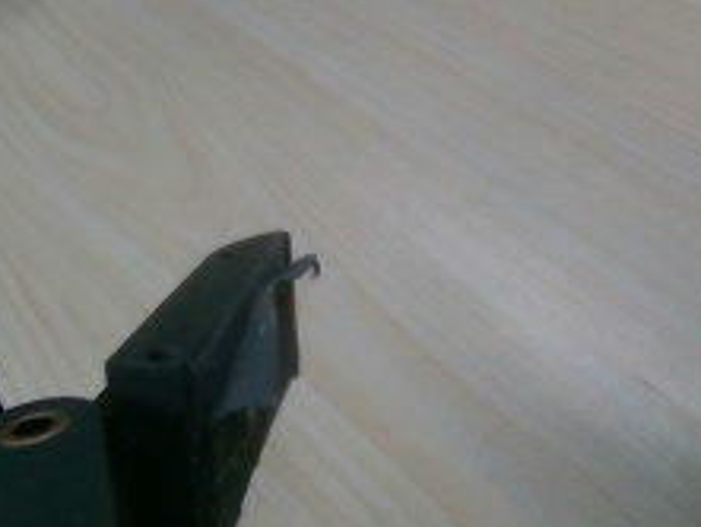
How far are the surface at 420,249 and the surface at 499,42 from each other?
6.7 centimeters
How far are the surface at 372,100 and the surface at 471,525 from each other?
11.1 centimeters
How far are the surface at 245,138 and the surface at 160,220 from each other?
3.1 centimeters
What's the distance from my viewpoint to the surface at 471,525?
12.5 centimeters
Which is farther from the spot the photo was taken from, the surface at 499,42 or the surface at 420,249?
The surface at 499,42
What depth would a depth sensor at the camera report for the surface at 372,100?
18.6 centimeters
Looking at this photo, what's the depth of the surface at 150,293?
17.4 centimeters
Distance of the surface at 160,220 from the lens?
18.6 centimeters
